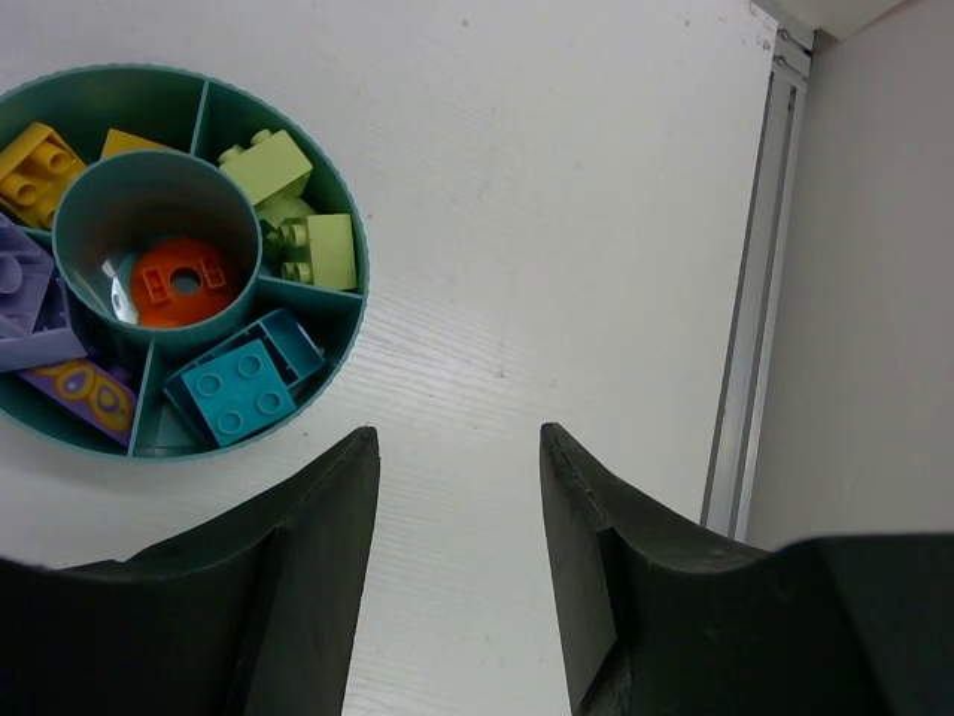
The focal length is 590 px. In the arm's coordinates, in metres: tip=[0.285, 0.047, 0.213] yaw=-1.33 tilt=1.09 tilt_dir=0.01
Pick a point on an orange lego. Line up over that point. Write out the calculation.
Orange lego: at (40, 164)
Going straight down, the gripper lands at: (332, 454)
Error right in the image ≈ -0.122 m
Error up in the image ≈ 0.102 m
Image right, in the arm's axes = (cos(yaw), sin(yaw)) = (cos(-1.33), sin(-1.33)) = (0.238, -0.971)
Image up, in the arm's axes = (-sin(yaw), cos(yaw)) = (0.971, 0.238)
Move = error right * image right + error up * image up = -0.122 * (0.238, -0.971) + 0.102 * (0.971, 0.238) = (0.070, 0.143) m
Target = tip + move = (0.285, 0.047) + (0.070, 0.143) = (0.355, 0.190) m
Length of the move = sqrt(0.070^2 + 0.143^2) = 0.159 m
Already lined up (within 0.02 m)? 0.159 >= 0.02, so no
